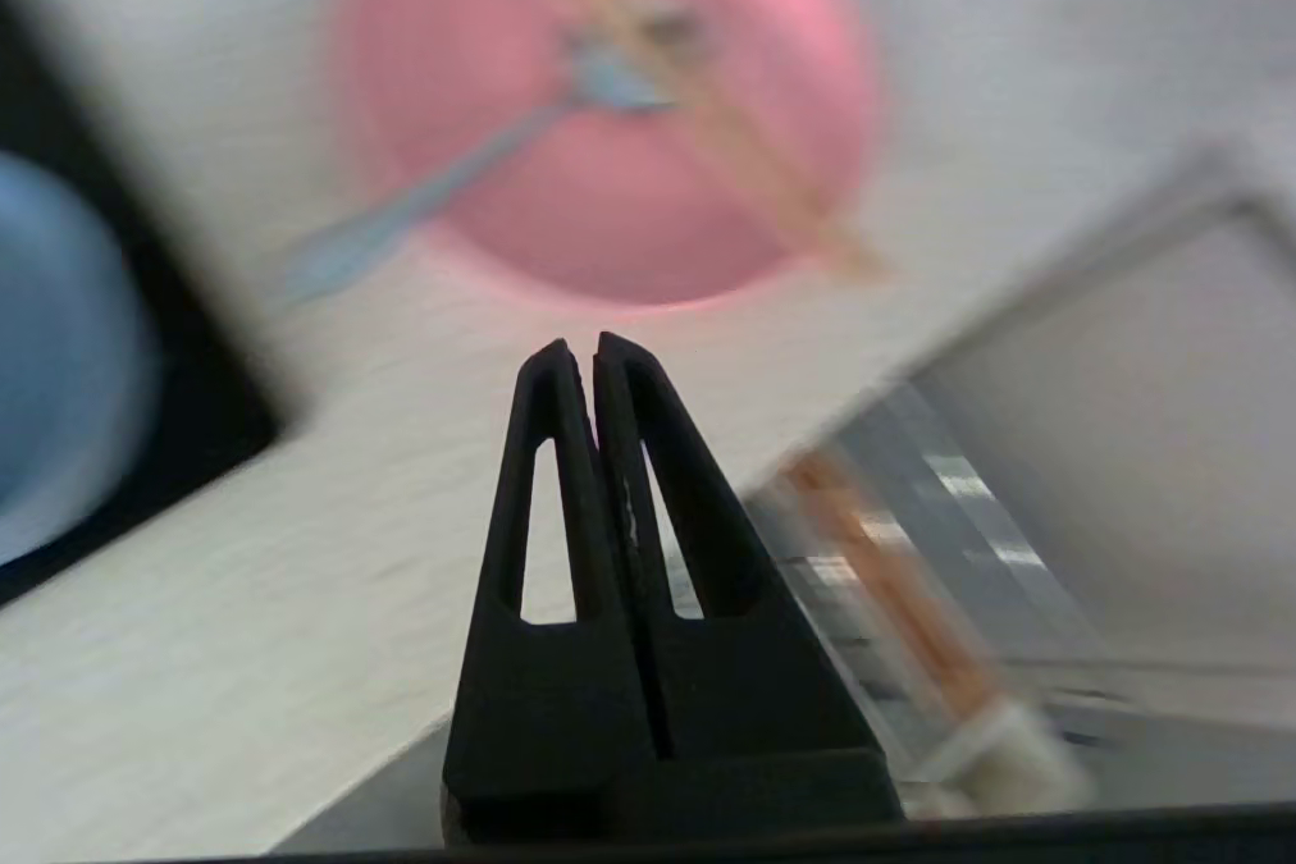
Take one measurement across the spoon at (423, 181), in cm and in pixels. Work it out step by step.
Physical span ~ 14.7 cm
Opposite edges: (293, 255), (630, 66)
Span in pixels = sqrt((630 - 293)**2 + (255 - 66)**2) = 386 px
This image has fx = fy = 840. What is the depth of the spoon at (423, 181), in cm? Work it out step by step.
Distance from the camera = focal length * physical span / span in pixels = 840 * 14.7 / 386 = 32.0 cm
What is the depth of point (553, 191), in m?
0.309
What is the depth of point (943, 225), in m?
0.343
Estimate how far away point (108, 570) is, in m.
0.257
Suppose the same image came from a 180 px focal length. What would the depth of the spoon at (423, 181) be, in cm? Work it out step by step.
Distance from the camera = focal length * physical span / span in pixels = 180 * 14.7 / 386 = 6.9 cm
